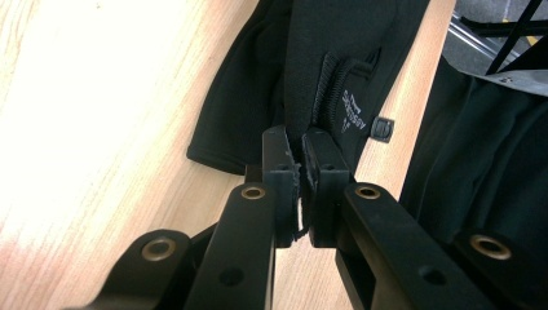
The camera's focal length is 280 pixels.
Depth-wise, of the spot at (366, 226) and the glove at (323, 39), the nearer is the spot at (366, 226).
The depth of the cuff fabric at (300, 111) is 11.3 cm.
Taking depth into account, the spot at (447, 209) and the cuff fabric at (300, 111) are 20.2 cm apart.
